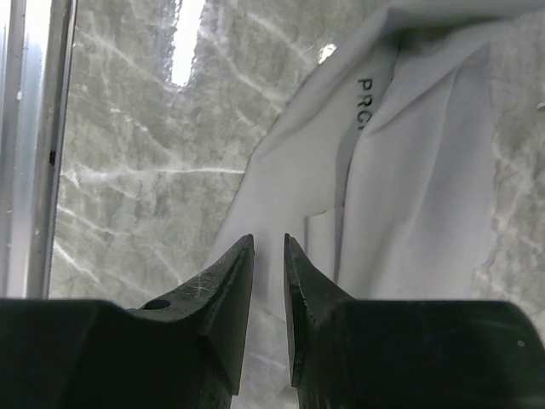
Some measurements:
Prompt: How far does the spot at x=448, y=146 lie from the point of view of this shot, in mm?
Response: It's 189 millimetres away.

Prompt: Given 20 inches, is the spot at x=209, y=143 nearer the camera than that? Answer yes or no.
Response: yes

